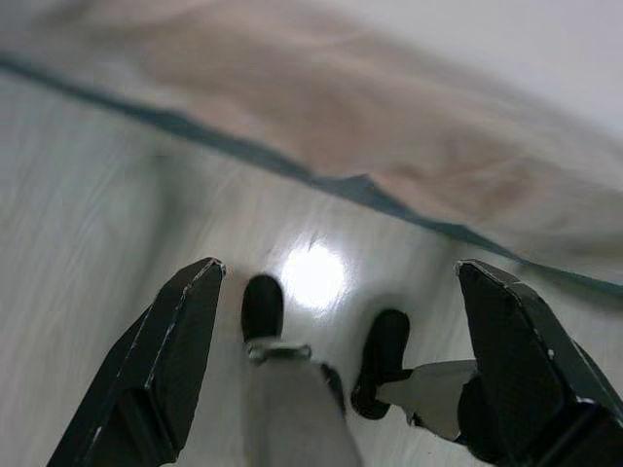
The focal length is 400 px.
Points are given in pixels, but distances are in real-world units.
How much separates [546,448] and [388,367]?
2.024ft

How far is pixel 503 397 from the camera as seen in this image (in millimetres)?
84

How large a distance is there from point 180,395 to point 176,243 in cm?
63.6

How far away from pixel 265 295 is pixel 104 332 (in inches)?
10.91

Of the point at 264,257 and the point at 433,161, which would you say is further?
the point at 264,257

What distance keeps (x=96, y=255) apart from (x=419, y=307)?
57.4 cm

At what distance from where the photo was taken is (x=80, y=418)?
63 millimetres

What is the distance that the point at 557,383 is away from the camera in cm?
6.9

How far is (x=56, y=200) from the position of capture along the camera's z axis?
0.67 meters

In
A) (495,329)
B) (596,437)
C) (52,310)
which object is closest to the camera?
(596,437)

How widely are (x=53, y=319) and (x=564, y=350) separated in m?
0.77

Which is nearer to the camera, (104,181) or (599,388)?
(599,388)

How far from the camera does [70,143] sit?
675mm

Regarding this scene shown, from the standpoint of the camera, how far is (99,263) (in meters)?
0.67

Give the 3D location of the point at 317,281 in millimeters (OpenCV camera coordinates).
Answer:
(8, 92, 709)

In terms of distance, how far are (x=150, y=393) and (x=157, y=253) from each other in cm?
65.4

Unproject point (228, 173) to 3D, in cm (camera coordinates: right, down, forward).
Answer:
(-14.9, -9.9, 69.3)

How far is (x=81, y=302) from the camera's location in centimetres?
66.3

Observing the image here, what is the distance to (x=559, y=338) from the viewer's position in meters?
0.08

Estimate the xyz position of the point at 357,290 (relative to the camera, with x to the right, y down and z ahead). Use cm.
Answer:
(8.0, 10.9, 71.7)

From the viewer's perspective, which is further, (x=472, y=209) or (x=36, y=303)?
(x=36, y=303)

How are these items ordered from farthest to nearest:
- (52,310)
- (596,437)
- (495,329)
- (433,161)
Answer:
(52,310) > (433,161) > (495,329) > (596,437)

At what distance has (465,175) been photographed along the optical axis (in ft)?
1.16
